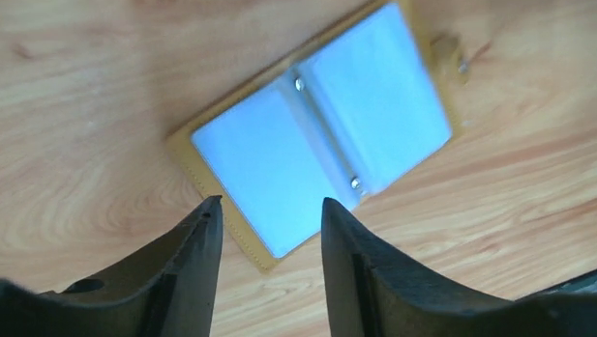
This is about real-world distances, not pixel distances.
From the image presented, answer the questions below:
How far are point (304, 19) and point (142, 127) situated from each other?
0.105 metres

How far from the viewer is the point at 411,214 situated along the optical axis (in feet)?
0.948

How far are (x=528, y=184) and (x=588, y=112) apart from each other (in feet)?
0.222

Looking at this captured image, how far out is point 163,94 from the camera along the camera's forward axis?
214 millimetres

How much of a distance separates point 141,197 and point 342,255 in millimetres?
160

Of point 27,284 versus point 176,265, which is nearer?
point 176,265

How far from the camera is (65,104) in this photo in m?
0.201

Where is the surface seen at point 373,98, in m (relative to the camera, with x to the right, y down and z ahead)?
(0.042, -0.041, 0.242)

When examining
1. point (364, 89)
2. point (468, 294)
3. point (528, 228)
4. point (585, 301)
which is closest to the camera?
point (585, 301)

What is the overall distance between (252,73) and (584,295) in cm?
20.8

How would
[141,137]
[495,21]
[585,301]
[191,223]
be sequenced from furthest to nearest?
[495,21] > [141,137] > [191,223] > [585,301]

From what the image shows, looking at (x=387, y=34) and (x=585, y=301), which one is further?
(x=387, y=34)

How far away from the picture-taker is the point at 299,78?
22.7 centimetres

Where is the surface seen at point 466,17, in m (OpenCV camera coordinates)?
(0.103, -0.092, 0.258)

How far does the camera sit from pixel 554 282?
356 mm

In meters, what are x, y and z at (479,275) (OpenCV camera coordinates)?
(0.136, 0.081, 0.326)

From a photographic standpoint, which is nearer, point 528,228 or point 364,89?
point 364,89

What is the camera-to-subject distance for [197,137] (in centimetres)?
22.0

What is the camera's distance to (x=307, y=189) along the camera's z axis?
249mm

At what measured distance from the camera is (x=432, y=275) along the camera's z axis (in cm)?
8.3

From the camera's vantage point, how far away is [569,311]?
0.108 ft

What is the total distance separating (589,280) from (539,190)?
11.2 cm

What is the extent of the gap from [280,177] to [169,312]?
0.174m
